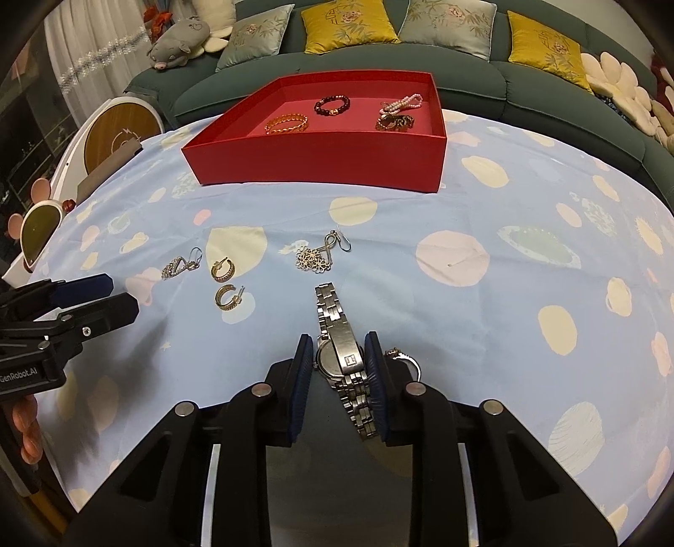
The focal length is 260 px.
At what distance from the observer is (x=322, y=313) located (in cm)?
13.5

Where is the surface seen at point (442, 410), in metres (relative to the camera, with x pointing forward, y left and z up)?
(0.063, -0.030, -0.040)

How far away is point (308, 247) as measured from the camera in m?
0.170

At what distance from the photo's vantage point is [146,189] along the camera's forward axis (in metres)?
0.277

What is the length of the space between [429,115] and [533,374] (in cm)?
30.9

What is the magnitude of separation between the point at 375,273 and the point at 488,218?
0.322 ft

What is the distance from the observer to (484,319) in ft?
0.408

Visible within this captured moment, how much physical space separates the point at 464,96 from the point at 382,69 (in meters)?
0.271

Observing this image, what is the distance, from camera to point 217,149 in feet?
0.644

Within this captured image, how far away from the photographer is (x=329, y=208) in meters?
0.189

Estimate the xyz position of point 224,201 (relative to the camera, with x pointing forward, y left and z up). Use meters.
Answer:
(0.217, 0.104, 0.066)

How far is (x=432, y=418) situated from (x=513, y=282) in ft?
0.375

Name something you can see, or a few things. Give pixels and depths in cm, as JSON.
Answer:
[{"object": "blue tablecloth", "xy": [463, 294], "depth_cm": 13.5}, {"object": "silver watch", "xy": [343, 358], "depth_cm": 10.8}]

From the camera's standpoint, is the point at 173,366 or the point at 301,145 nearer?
the point at 173,366

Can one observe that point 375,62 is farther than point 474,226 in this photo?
Yes

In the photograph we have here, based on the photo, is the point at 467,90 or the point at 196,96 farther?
the point at 196,96

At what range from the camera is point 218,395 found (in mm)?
120

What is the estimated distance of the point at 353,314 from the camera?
0.455 feet
